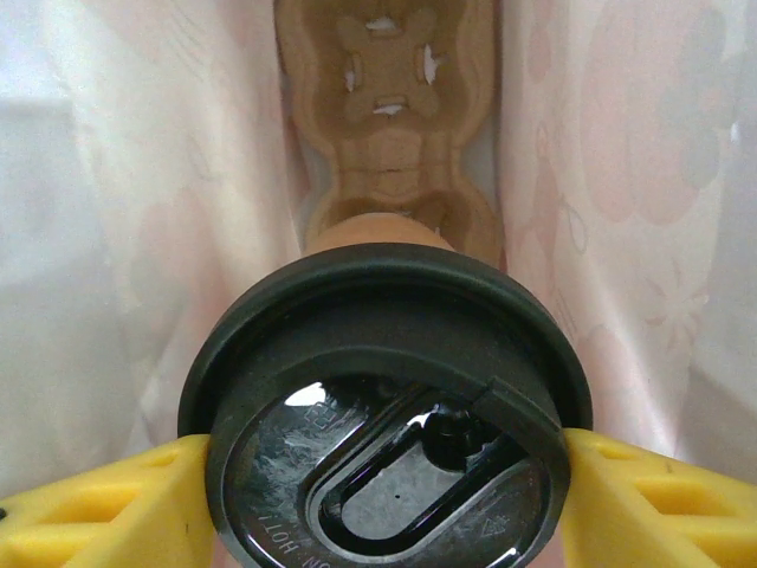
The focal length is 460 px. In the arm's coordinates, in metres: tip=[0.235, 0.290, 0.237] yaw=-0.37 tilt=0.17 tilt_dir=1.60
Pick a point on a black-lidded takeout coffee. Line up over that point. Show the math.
Black-lidded takeout coffee: at (385, 392)
Going straight down, the gripper lands at: (385, 459)
Offset right in the picture ≈ 0.001 m
Offset up in the picture ≈ 0.022 m
Picture right, in the arm's axes = (cos(yaw), sin(yaw)) = (cos(-0.37), sin(-0.37)) = (0.932, -0.362)
Picture up, in the arm's axes = (-sin(yaw), cos(yaw)) = (0.362, 0.932)
Move = offset right · picture right + offset up · picture up = 0.001 · (0.932, -0.362) + 0.022 · (0.362, 0.932) = (0.009, 0.020) m
Target = tip + move = (0.235, 0.290) + (0.009, 0.020) = (0.244, 0.310) m
Length of the move = √(0.009² + 0.020²) = 0.022 m
Lined up before the move (within 0.02 m)? 0.022 ≥ 0.02, so no
